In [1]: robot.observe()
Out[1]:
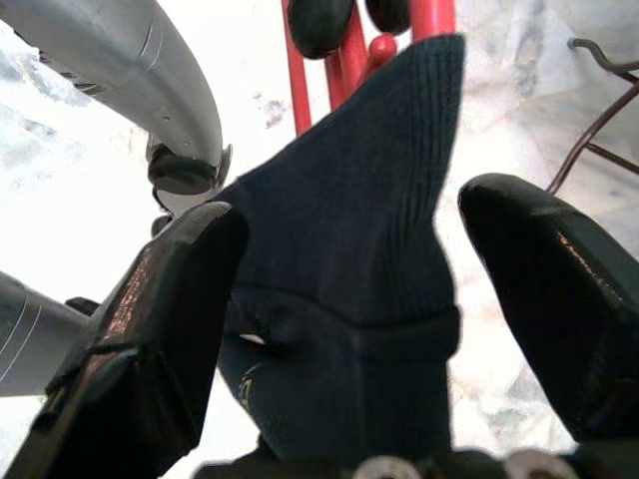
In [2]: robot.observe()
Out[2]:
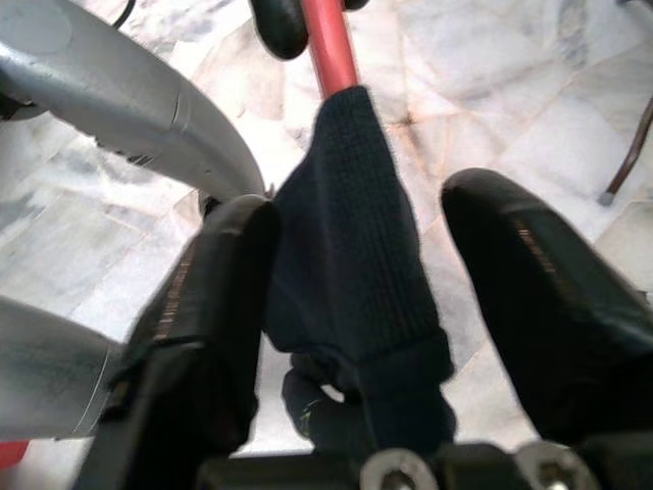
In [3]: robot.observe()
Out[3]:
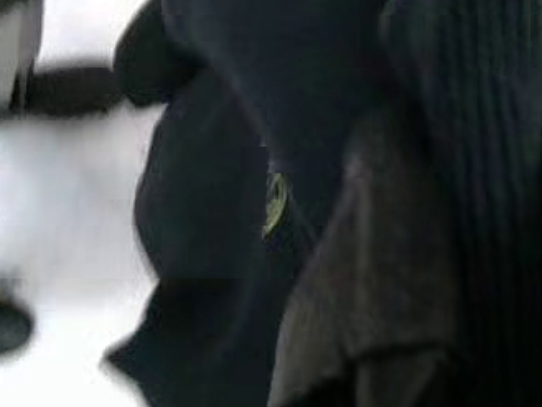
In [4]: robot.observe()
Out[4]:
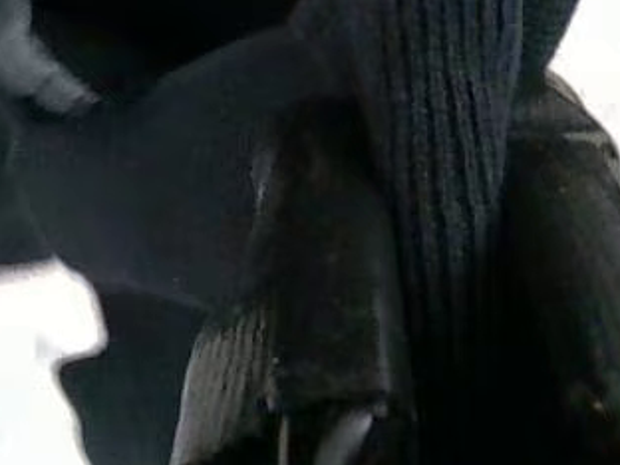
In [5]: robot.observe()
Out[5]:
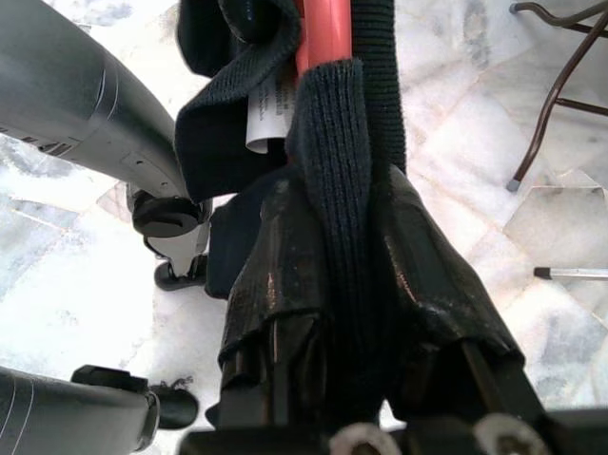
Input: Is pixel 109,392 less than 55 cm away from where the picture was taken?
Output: yep
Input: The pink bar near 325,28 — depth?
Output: 7.6 cm
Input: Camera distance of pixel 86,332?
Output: 71.3 cm
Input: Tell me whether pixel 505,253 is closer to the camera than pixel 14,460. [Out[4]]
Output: yep
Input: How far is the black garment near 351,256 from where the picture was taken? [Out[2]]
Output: 7.9 cm
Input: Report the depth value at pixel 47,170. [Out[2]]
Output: 95.9 cm
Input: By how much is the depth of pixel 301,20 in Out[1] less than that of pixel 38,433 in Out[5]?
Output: 13.4 cm
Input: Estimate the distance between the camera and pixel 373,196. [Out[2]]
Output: 7.8 cm
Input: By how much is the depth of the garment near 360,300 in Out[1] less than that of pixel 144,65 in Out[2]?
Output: 22.6 cm
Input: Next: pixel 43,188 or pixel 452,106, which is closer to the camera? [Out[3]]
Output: pixel 452,106
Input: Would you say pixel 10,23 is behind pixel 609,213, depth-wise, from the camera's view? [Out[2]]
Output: nope
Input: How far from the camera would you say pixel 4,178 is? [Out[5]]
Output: 79.5 cm
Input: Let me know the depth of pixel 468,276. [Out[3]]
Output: 6.1 cm
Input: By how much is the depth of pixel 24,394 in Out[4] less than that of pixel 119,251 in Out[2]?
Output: 19.1 cm
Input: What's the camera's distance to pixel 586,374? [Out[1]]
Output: 6.4 cm
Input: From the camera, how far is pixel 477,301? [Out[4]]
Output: 6.7 cm
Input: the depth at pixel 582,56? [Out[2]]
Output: 98.7 cm
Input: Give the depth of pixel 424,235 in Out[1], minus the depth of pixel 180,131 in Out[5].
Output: -5.4 cm
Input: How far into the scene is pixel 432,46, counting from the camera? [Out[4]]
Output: 6.3 cm
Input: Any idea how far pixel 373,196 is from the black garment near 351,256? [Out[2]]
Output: 1.2 cm
